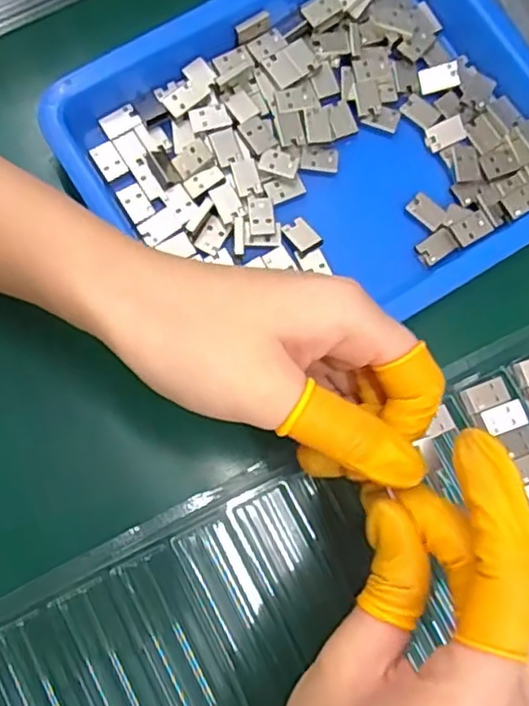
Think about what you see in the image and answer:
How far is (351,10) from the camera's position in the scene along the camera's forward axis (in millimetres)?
326

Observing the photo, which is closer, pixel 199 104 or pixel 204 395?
pixel 204 395

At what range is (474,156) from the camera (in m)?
0.316

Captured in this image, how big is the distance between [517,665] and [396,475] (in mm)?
60

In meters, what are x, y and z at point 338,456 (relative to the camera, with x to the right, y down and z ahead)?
(0.023, 0.032, 0.199)

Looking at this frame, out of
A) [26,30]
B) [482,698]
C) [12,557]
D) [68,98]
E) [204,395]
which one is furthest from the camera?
[26,30]

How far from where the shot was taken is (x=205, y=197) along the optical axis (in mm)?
297

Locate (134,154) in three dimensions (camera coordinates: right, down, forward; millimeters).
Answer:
(-62, -93, 305)

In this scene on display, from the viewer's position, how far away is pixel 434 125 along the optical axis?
32.0 cm

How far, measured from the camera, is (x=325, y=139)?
31.3 centimetres

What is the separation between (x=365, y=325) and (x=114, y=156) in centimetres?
16.4

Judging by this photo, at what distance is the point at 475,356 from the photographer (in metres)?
0.306

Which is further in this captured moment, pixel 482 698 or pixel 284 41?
pixel 284 41

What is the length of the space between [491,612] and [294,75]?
0.823ft

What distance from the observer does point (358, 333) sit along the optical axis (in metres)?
0.205

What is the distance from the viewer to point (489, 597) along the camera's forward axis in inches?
6.68

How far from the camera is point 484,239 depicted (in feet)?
0.982

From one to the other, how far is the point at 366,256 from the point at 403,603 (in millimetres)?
165

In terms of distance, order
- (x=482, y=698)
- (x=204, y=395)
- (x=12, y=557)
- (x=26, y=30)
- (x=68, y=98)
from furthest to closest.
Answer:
(x=26, y=30)
(x=68, y=98)
(x=12, y=557)
(x=204, y=395)
(x=482, y=698)

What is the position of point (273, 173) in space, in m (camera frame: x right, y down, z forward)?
(0.003, -0.083, 0.305)

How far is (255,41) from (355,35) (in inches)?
1.92

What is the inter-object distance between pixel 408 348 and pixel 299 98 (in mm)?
159

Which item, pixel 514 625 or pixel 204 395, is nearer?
pixel 514 625
